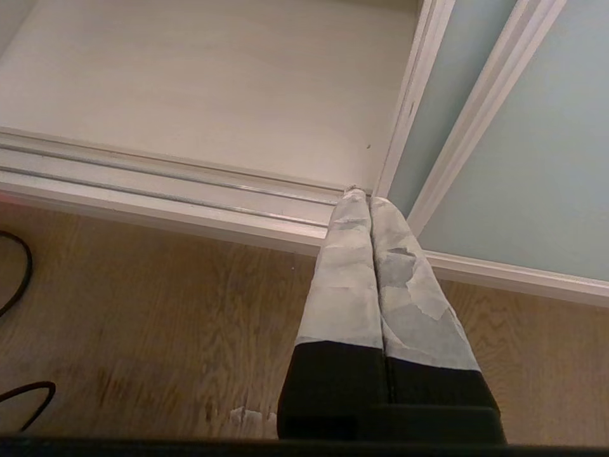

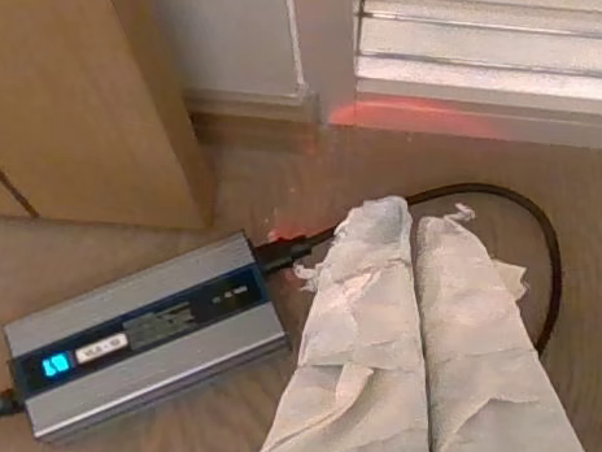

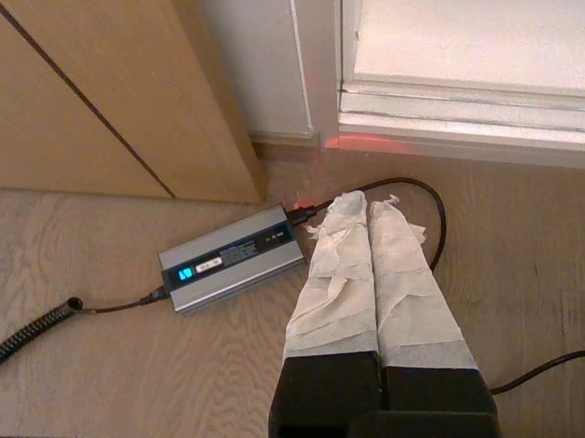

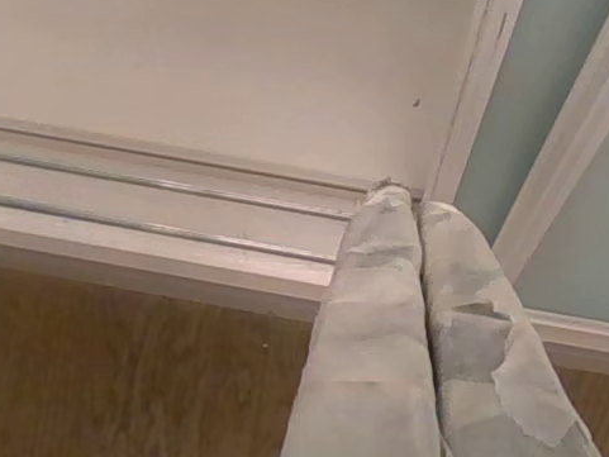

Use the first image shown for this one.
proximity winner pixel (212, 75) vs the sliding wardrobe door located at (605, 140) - The sliding wardrobe door located at (605, 140)
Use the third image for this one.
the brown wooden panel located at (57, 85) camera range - 50 cm
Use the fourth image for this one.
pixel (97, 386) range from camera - 71 cm
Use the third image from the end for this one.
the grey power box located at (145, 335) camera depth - 71 cm
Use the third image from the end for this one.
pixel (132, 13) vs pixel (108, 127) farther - Pixel (108, 127)
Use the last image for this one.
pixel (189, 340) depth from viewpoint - 73 cm
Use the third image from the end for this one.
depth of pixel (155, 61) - 57 cm
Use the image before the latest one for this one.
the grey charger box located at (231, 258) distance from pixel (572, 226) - 59 cm
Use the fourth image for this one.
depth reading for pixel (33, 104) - 74 cm
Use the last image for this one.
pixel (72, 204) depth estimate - 71 cm
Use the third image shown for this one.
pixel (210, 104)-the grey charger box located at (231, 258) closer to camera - Pixel (210, 104)
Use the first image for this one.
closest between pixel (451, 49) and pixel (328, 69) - Pixel (451, 49)
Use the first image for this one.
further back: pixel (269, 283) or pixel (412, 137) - Pixel (269, 283)
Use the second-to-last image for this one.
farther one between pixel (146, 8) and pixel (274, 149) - Pixel (274, 149)
